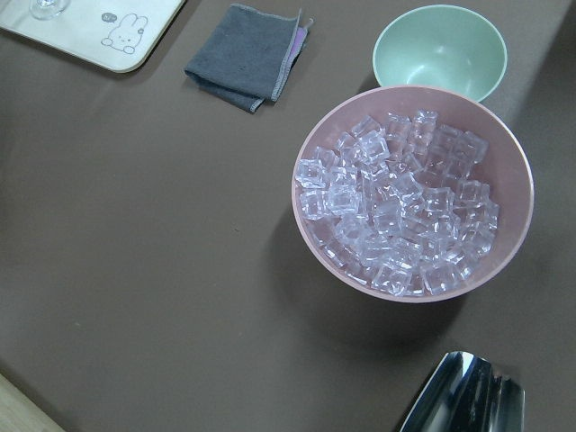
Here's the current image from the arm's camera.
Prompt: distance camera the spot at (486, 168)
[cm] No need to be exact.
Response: The spot at (486, 168) sits about 39 cm away.

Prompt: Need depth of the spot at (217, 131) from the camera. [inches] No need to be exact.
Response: Its depth is about 20 in.

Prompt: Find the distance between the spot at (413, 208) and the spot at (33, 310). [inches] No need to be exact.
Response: Roughly 17 in.

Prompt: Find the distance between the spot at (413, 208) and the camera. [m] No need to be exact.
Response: It's 0.39 m away.

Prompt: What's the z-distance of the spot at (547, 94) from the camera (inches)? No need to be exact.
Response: I'd say 18 in.

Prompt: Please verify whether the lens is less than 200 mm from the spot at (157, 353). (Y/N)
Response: N

